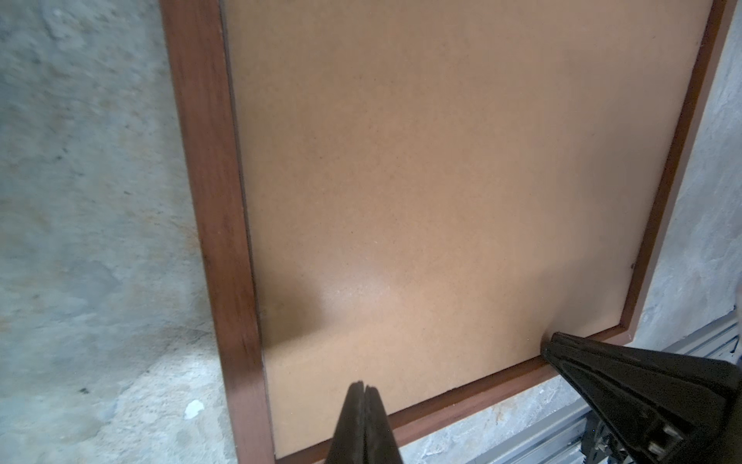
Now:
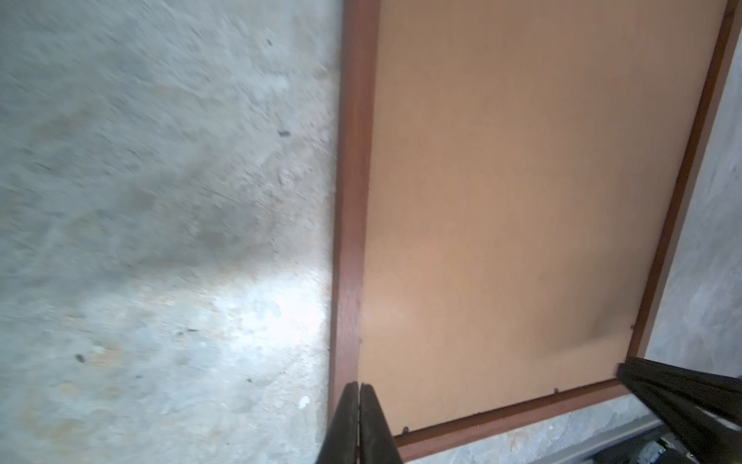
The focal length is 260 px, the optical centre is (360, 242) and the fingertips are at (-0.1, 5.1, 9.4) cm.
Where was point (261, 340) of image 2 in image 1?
[89, 327]
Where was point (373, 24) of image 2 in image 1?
out of view
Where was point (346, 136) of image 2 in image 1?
out of view
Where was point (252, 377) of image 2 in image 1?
[88, 385]
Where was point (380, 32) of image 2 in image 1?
out of view
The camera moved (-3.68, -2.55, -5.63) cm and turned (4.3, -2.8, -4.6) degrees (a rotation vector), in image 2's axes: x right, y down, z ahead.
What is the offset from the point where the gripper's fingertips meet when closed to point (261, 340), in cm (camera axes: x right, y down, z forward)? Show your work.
Same point in image 1: (89, 327)
Lens distortion: small
Without the rotation = (89, 327) rotated by (-4.3, 2.8, 4.6) degrees = (102, 323)
Shift in x = 102 - 261 = -159 px
Pixels from centre = 102 - 360 = -258 px
Depth = (focal length * move right - pixels from centre * move ahead) / shift = (260 * (-3.68) - (-258) * (-5.63)) / (-159) = (-956.8 - 1452.54) / (-159) = -2409.34 / (-159) = 15.2 cm
Right of the camera: about -5.8 cm
Down from the camera: about 5.3 cm
Offset = (right, down, depth) - fingertips = (-5.8, 5.3, 15.2) - (-0.1, 5.1, 9.4) = (-5.7, 0.2, 5.8) cm
Would closing now pinch that exact spot? no
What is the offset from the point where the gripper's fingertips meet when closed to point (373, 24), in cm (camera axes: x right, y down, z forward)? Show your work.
Same point in image 1: out of view, so can't triangulate
Depth: about 12.8 cm
Right of the camera: about 0.7 cm
Down from the camera: about -10.1 cm
Offset = (right, down, depth) - fingertips = (0.7, -10.1, 12.8) - (-0.1, 5.1, 9.4) = (0.8, -15.2, 3.4) cm
Would closing now pinch that exact spot? no
